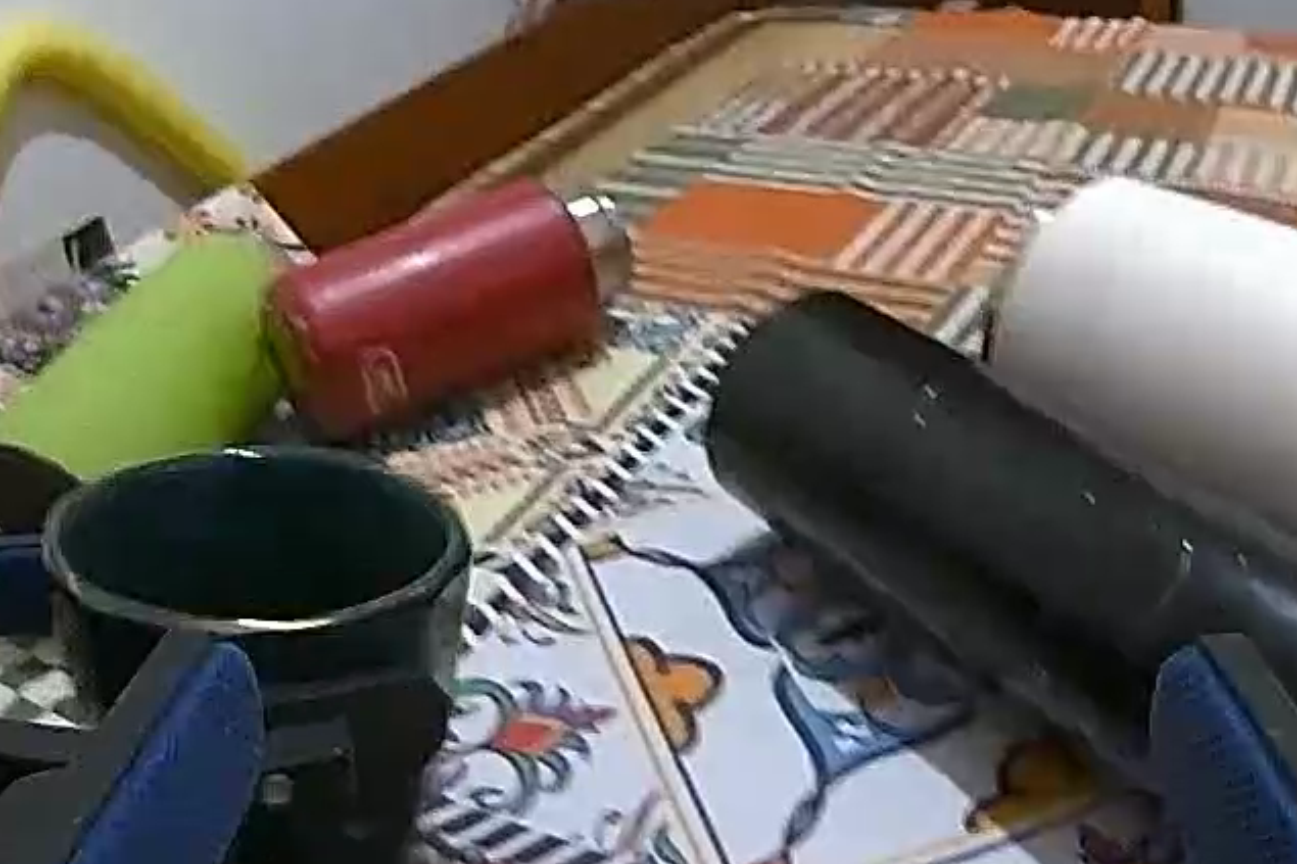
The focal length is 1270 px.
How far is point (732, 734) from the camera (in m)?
0.274
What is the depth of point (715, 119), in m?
1.218
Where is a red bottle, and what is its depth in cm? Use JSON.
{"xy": [491, 284], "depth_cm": 41.8}
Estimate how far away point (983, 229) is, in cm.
93.1
